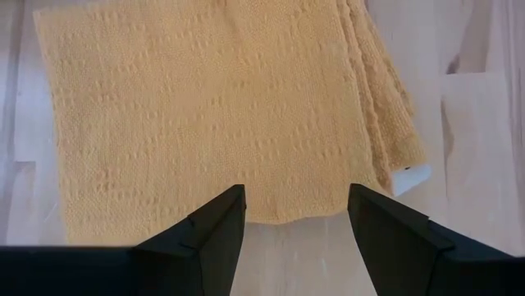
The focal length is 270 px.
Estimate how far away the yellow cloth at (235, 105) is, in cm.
23.0
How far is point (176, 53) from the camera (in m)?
0.226
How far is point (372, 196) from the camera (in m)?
0.088
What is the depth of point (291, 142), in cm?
20.0
